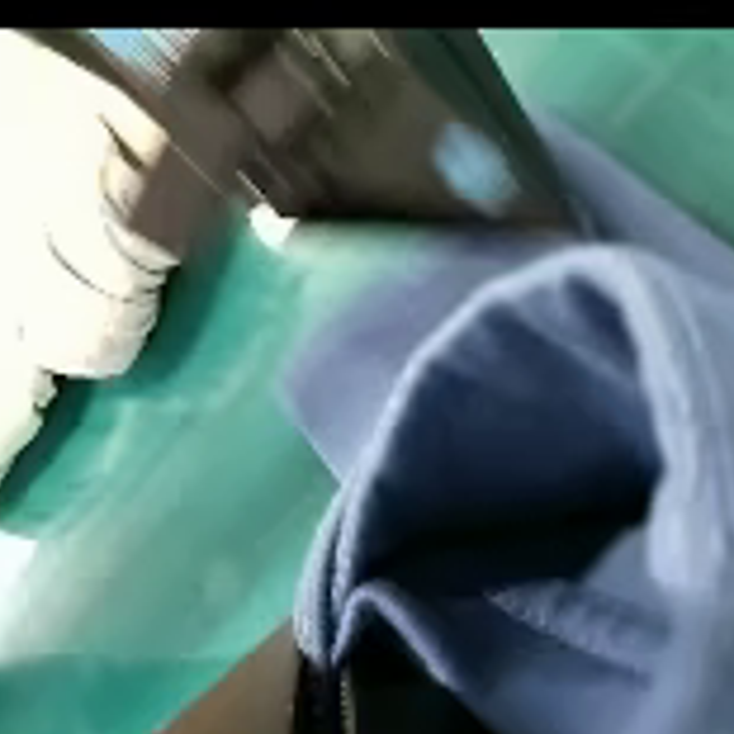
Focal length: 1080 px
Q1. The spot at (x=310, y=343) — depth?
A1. Estimated at 19.8 inches.

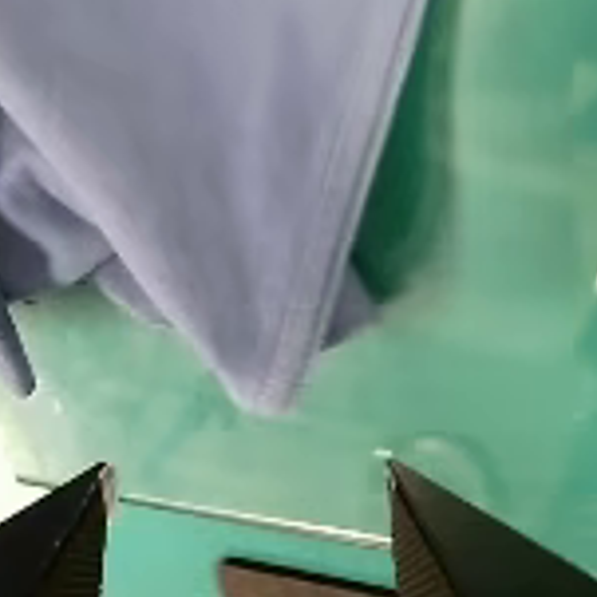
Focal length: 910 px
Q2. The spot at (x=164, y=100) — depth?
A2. Estimated at 7.9 inches.

